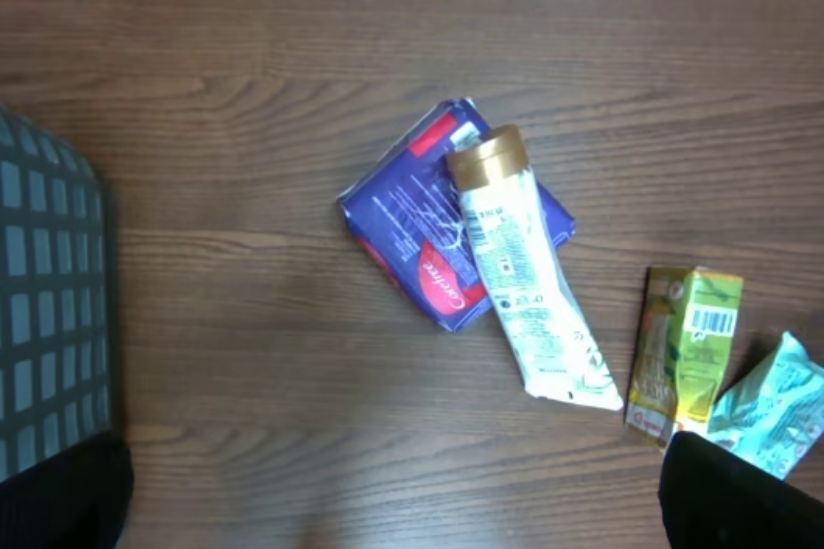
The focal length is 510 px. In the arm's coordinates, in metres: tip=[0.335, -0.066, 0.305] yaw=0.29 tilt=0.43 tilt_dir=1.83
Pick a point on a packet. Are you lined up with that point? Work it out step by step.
Packet: at (781, 406)
Where the gripper would land: (380, 312)
Offset right in the picture: about 0.309 m
Offset up in the picture: about -0.067 m
Picture right, in the arm's axes = (cos(yaw), sin(yaw)) = (cos(0.29), sin(0.29)) = (0.958, 0.286)
Picture up, in the arm's axes = (-sin(yaw), cos(yaw)) = (-0.286, 0.958)
Move = offset right * picture right + offset up * picture up = 0.309 * (0.958, 0.286) + (-0.067) * (-0.286, 0.958) = (0.315, 0.024) m
Target = tip + move = (0.335, -0.066) + (0.315, 0.024) = (0.650, -0.042) m
Length of the move = sqrt(0.315^2 + 0.024^2) = 0.316 m
Lined up (within 0.02 m)? 0.316 >= 0.02, so no
